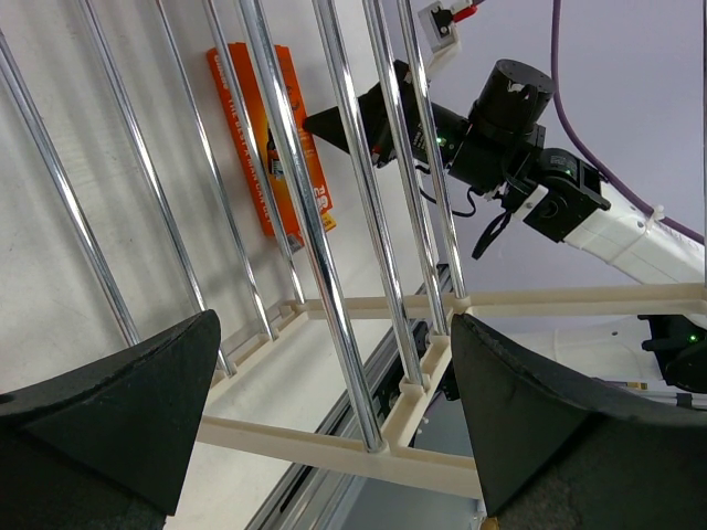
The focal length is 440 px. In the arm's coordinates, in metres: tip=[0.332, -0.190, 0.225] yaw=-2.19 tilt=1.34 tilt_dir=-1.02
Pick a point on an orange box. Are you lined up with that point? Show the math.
Orange box: at (234, 127)
Going straight down, the gripper lands at: (42, 335)
Offset right in the picture ≈ 0.125 m
Offset up in the picture ≈ 0.200 m
Picture right, in the arm's axes = (cos(yaw), sin(yaw)) = (cos(-2.19), sin(-2.19)) = (-0.580, -0.814)
Picture up, in the arm's axes = (-sin(yaw), cos(yaw)) = (0.814, -0.580)
Move = offset right × picture right + offset up × picture up = 0.125 × (-0.580, -0.814) + 0.200 × (0.814, -0.580) = (0.090, -0.218) m
New position = tip + move = (0.332, -0.190) + (0.090, -0.218) = (0.422, -0.408) m
Distance to move = √(0.090² + (-0.218)²) = 0.236 m
Lined up (within 0.02 m)? 0.236 ≥ 0.02, so no
